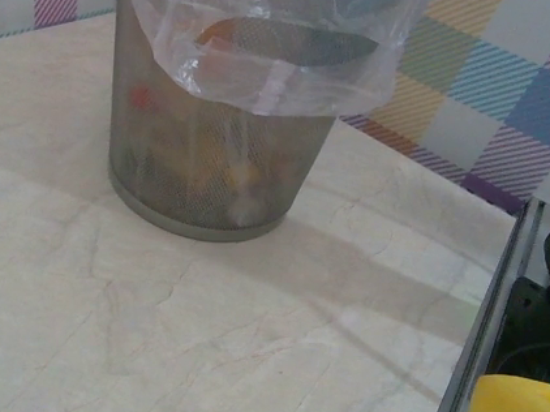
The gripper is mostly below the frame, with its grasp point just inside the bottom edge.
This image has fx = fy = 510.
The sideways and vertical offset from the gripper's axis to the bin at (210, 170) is 0.003 meters to the right and 0.093 meters down.
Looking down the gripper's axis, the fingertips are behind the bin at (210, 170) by 0.354 meters.
